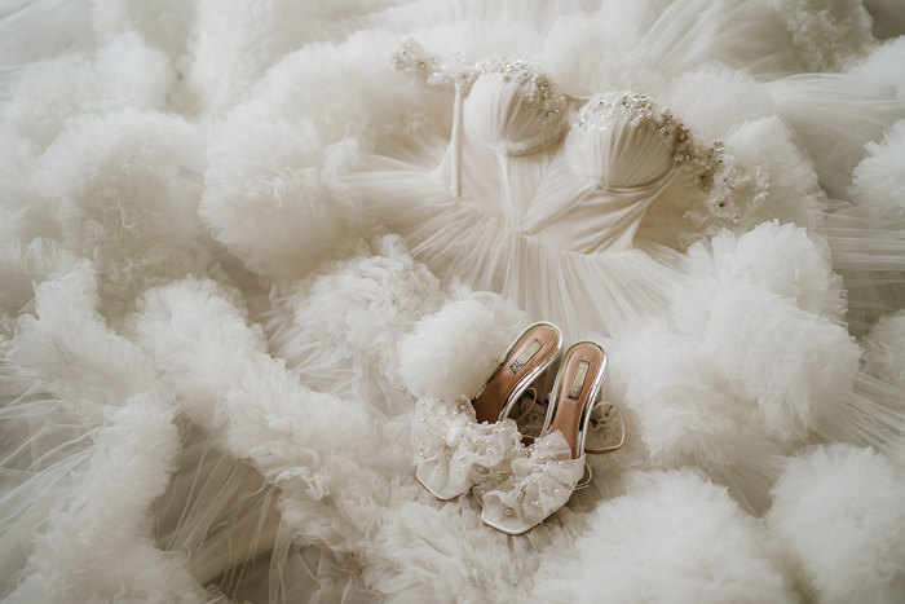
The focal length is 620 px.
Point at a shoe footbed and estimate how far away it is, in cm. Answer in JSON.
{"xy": [511, 378], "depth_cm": 76.7}
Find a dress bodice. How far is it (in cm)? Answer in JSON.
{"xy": [569, 170], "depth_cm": 85.0}
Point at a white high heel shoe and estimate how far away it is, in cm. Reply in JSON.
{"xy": [551, 448], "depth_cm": 70.5}
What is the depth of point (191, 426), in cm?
69.3
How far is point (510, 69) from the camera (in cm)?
82.5
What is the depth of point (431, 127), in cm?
95.9
